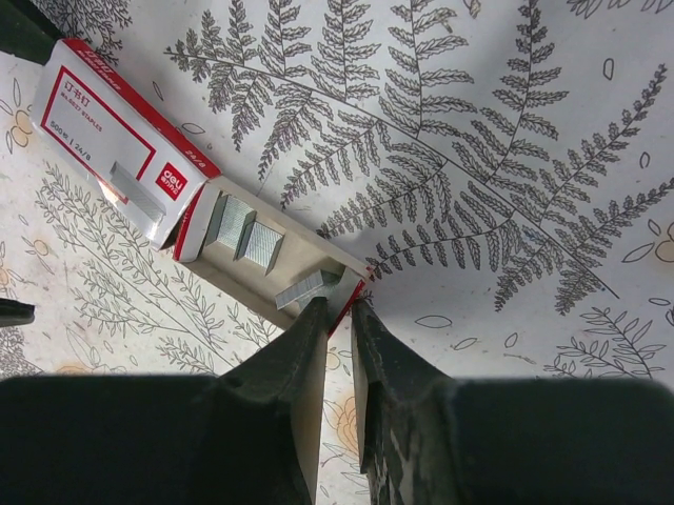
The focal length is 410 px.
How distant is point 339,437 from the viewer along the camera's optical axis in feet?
0.587

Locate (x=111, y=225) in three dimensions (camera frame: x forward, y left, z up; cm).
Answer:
(17.6, 9.9, 1.4)

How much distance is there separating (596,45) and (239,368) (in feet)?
0.379

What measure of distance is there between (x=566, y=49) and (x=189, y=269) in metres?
0.150

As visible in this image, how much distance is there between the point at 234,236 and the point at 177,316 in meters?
0.056

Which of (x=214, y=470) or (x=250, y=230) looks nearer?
(x=214, y=470)

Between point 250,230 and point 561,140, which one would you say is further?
point 250,230

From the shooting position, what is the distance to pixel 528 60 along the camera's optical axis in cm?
10.8

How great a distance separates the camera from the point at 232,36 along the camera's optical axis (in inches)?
5.12

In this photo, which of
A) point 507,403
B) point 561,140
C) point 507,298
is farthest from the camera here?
point 507,298

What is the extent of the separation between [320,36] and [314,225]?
0.060 meters

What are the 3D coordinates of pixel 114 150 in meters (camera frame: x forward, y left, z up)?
(0.147, 0.081, 0.038)

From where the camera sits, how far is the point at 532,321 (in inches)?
5.26

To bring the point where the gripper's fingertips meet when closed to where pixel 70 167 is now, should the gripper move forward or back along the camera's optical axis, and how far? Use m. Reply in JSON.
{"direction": "forward", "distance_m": 0.022}

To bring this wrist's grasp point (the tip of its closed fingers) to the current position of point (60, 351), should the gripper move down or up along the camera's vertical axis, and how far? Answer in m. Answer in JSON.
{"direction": "down", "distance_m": 0.033}

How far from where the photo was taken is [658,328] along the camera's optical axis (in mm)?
122

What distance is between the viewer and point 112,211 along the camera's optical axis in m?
0.173

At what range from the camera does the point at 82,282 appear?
0.640 ft

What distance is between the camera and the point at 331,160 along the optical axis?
0.135 meters

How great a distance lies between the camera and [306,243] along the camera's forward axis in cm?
14.8

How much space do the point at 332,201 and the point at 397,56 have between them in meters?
0.049

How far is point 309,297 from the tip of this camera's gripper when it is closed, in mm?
12

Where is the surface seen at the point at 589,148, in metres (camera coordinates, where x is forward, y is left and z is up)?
(0.111, -0.068, 0.029)

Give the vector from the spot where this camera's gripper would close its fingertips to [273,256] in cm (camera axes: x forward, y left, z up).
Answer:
(0.3, 2.4, 1.9)

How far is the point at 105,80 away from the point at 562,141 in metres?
0.147

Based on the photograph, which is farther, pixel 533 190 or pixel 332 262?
pixel 332 262

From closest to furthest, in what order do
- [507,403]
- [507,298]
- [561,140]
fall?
[507,403] → [561,140] → [507,298]
